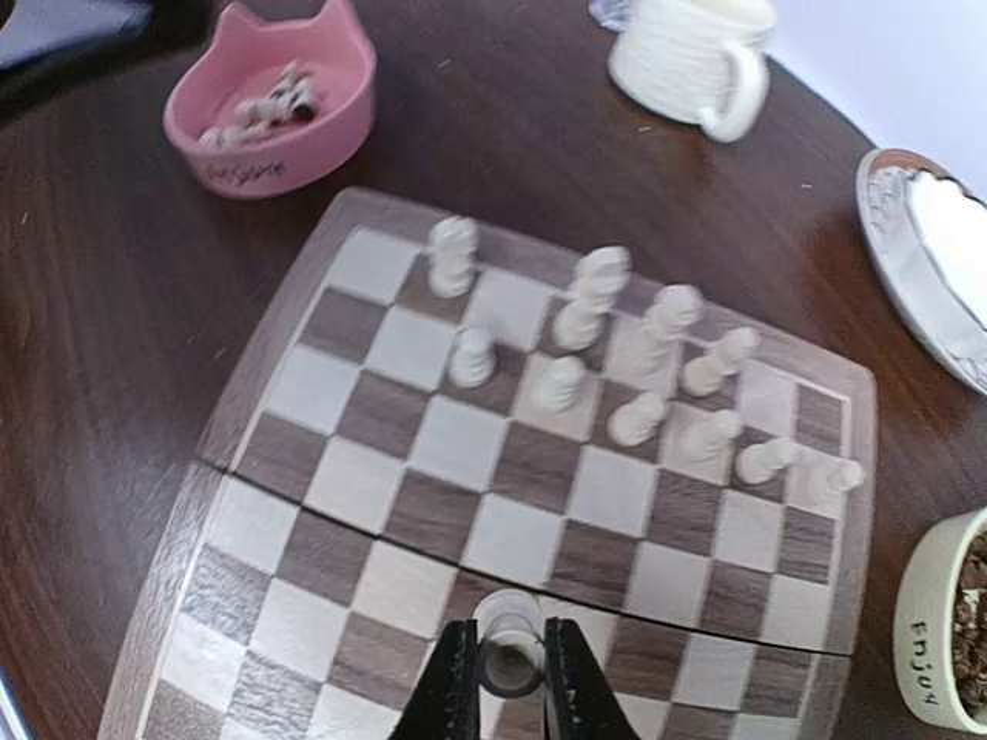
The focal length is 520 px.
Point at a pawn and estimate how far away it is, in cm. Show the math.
Position in the image: (471, 366)
Endpoints: (471, 327), (471, 387)
Span in the image = 387 − 327 = 60 px
True span ≈ 2.4 cm
Distance = focal length × true span / span in the image = 520 × 2.4 / 60 = 20.8 cm
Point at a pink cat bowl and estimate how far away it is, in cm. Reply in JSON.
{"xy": [244, 60], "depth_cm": 27.8}
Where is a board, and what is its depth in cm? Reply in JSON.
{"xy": [392, 494], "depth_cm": 18.3}
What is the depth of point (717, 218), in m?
0.285
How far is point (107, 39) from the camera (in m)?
0.078
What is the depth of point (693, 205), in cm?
28.7
